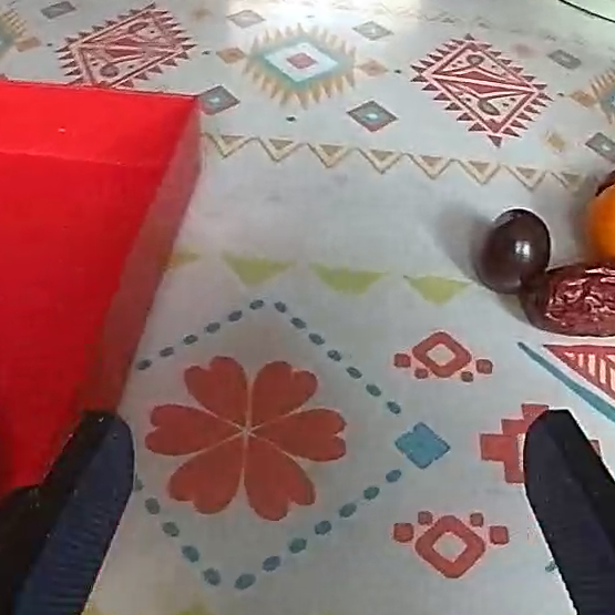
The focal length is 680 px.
(1) If the photo were rotated 180 degrees, which side would the red tray located at (2, 219) end up on, left or right?
[A] right
[B] left
Solution: [A] right
(2) Which direction, left or right, would a camera pan that heads away from the wrinkled red date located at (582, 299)?
[A] right
[B] left
Solution: [B] left
(3) In a 1x2 grid whose cells are indexed by increasing x, which cell contains the wrinkled red date, column 0 or column 1?
[A] column 0
[B] column 1
Solution: [B] column 1
